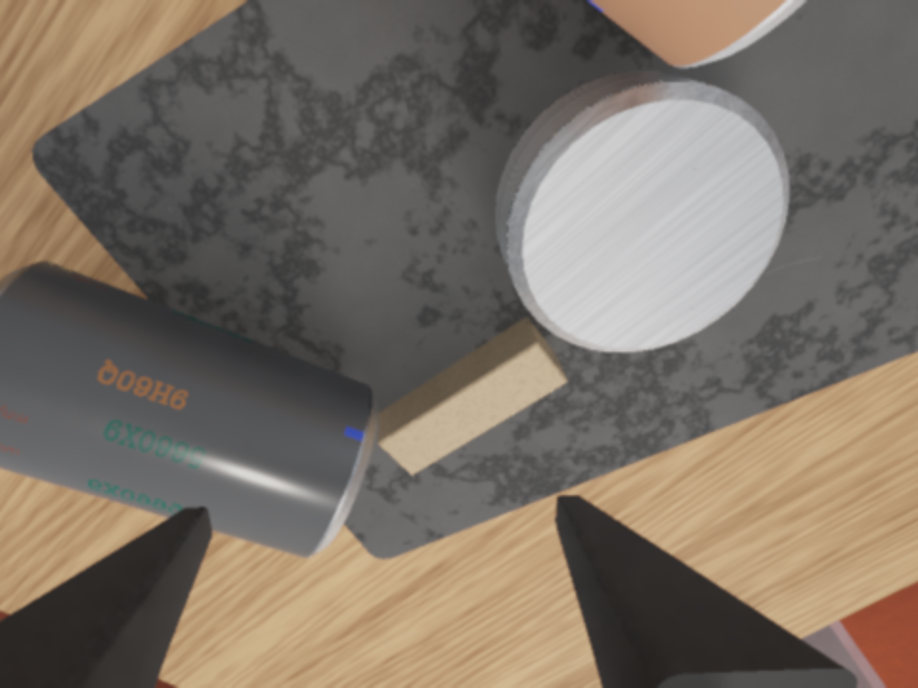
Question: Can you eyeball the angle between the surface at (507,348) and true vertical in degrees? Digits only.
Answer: 1

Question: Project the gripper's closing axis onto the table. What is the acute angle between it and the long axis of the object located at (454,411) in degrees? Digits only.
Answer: 36

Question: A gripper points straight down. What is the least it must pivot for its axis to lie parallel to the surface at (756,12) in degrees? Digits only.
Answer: 51

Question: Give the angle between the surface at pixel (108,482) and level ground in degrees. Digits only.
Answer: 11

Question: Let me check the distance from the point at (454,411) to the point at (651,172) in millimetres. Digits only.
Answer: 107

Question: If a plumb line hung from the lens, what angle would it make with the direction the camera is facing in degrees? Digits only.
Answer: 31

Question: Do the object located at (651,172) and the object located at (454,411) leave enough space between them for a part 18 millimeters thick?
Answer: No.

